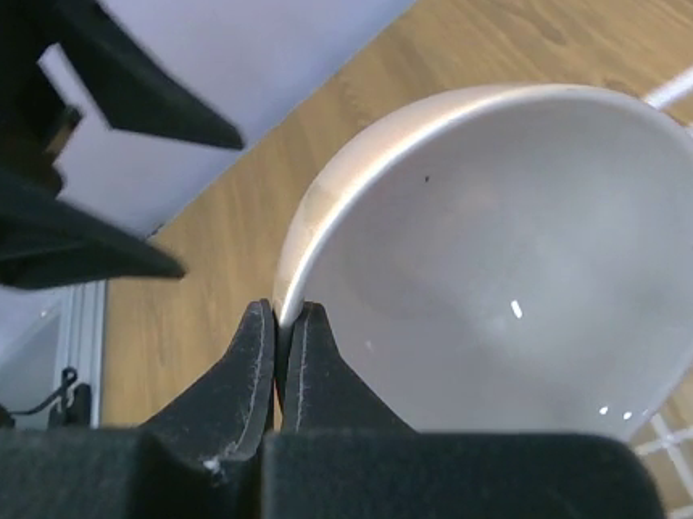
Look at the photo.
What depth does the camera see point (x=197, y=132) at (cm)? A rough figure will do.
That's 28 cm.
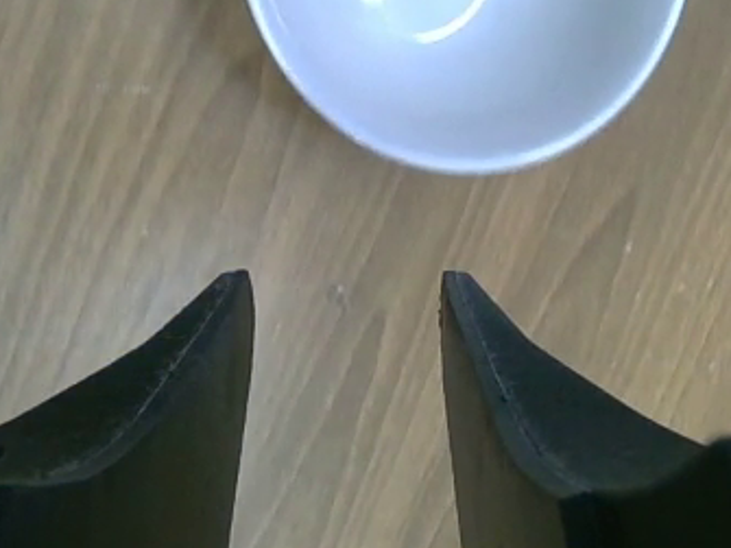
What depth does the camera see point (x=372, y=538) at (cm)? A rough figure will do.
That's 31 cm.
